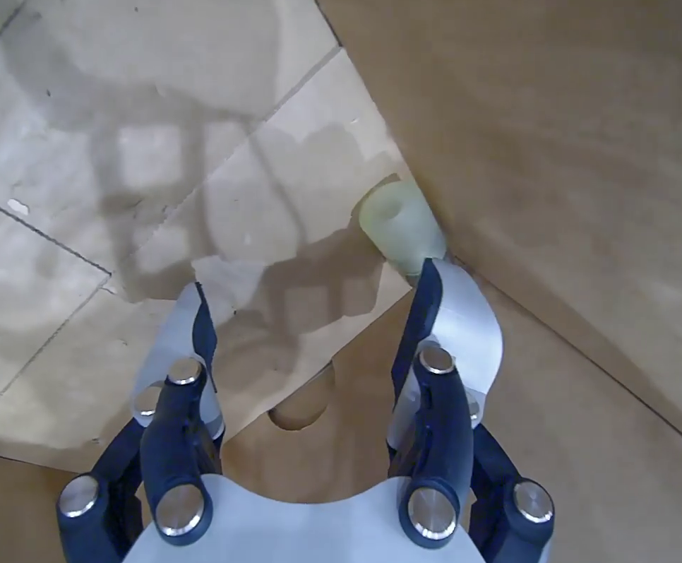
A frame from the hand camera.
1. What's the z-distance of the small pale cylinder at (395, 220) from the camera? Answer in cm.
12.5
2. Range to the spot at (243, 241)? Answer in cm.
12.7
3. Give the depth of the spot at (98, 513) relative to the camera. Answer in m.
0.061
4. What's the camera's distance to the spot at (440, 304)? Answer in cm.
9.9
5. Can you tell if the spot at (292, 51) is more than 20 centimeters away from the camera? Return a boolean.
false
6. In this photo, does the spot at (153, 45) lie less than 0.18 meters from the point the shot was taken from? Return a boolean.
true
